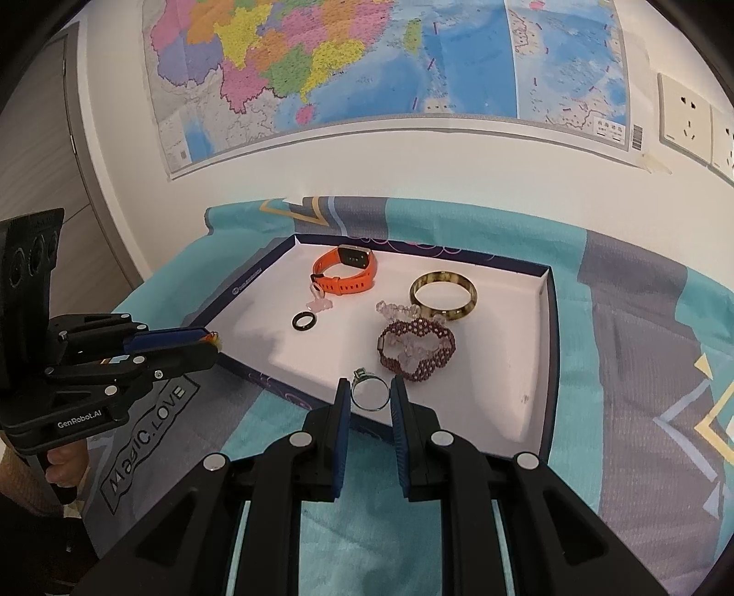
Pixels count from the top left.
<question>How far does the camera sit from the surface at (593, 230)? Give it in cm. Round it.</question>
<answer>Around 24 cm</answer>
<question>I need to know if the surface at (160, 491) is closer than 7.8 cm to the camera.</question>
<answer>No</answer>
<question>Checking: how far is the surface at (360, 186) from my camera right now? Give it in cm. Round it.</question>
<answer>Around 36 cm</answer>
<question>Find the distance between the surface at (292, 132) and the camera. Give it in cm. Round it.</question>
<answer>Around 34 cm</answer>
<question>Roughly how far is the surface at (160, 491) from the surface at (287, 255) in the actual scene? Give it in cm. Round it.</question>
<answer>Around 29 cm</answer>
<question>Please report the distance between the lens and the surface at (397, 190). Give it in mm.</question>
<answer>Around 342 mm</answer>
